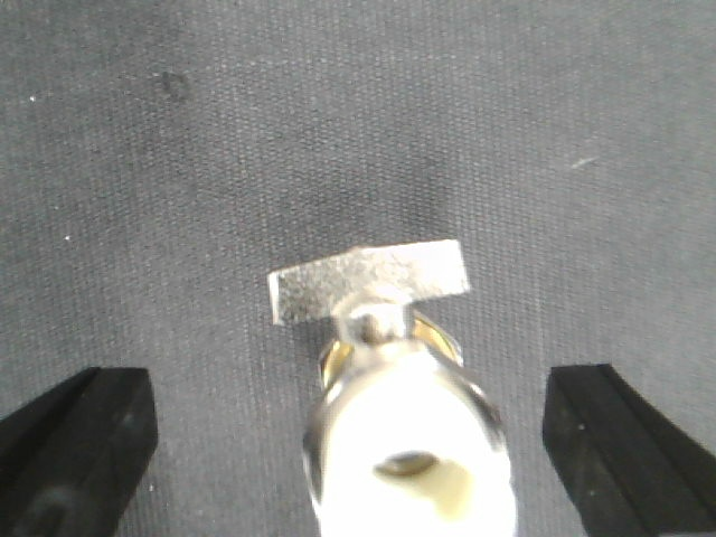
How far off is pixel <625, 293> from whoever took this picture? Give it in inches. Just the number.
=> 6.8
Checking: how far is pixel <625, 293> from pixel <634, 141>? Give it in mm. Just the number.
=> 47
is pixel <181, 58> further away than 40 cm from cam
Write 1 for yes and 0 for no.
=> 0
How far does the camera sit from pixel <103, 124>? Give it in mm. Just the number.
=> 163
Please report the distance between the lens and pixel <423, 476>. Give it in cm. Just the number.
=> 11.2
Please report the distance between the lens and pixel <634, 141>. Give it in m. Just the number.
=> 0.168
